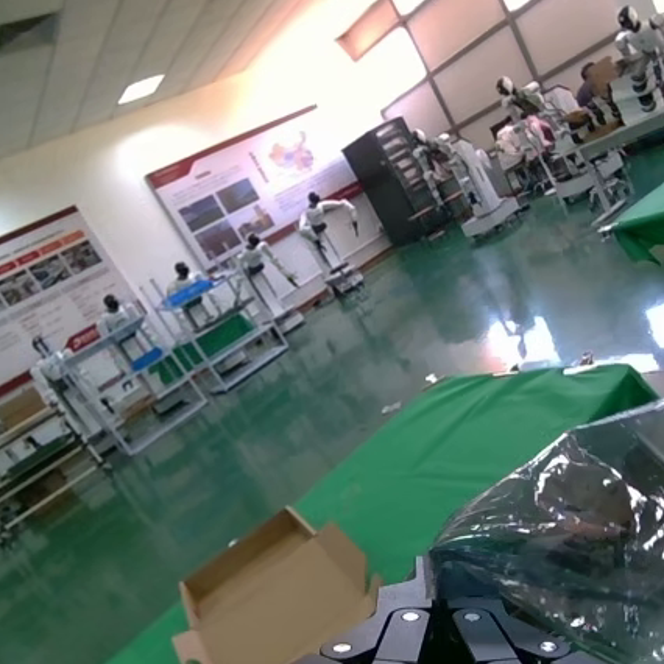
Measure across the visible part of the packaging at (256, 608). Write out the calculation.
Real size ≈ 29.7 cm
Edges: (179, 660), (353, 544)
Size in the image = √((353 - 179)² + (660 - 544)²) = 209 px
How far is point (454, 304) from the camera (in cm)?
551.5
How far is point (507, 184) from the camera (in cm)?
758.2
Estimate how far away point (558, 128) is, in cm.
513.6
